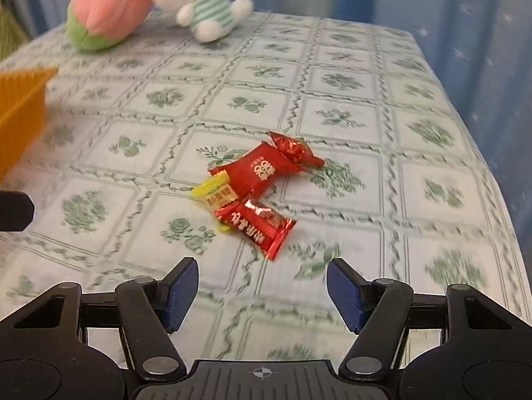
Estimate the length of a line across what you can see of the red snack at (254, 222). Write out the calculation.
Real size ≈ 4.8 cm
Opposite edges: (226, 205), (282, 240)
Size in the image = √((282 - 226)² + (240 - 205)²) = 66 px
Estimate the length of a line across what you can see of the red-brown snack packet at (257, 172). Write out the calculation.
Real size ≈ 3.3 cm
Opposite edges: (247, 153), (266, 189)
Size in the image = √((266 - 247)² + (189 - 153)²) = 41 px
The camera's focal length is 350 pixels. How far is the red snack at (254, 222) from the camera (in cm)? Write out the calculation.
Distance = focal length × real size / size in the image = 350 × 4.8 / 66 = 25.5 cm
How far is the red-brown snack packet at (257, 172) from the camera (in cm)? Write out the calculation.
Distance = focal length × real size / size in the image = 350 × 3.3 / 41 = 28.2 cm
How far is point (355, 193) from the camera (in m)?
0.284
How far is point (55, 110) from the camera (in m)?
0.383
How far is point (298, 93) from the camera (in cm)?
39.5
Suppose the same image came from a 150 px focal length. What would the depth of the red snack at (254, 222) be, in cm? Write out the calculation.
Distance = focal length × real size / size in the image = 150 × 4.8 / 66 = 10.9 cm
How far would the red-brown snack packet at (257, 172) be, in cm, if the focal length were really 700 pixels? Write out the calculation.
Distance = focal length × real size / size in the image = 700 × 3.3 / 41 = 56.3 cm
